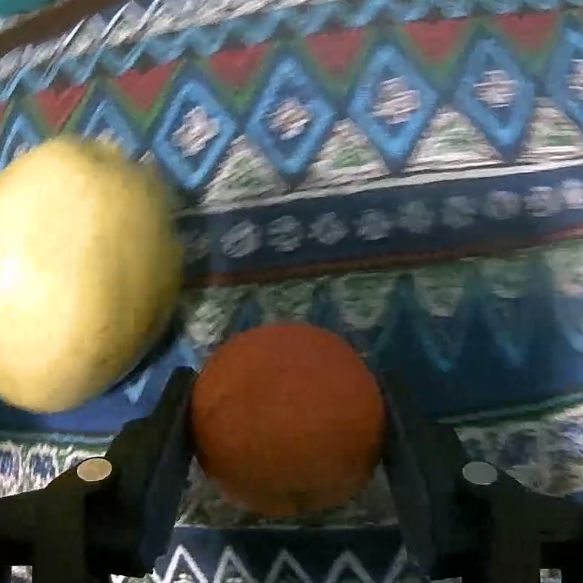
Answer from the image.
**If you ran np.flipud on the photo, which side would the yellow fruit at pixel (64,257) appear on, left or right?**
Left.

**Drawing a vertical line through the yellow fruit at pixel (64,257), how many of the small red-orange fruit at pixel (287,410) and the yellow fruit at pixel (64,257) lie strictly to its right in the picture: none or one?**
One.

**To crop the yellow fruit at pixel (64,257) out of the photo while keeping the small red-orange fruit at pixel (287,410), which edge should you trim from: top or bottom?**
Top.

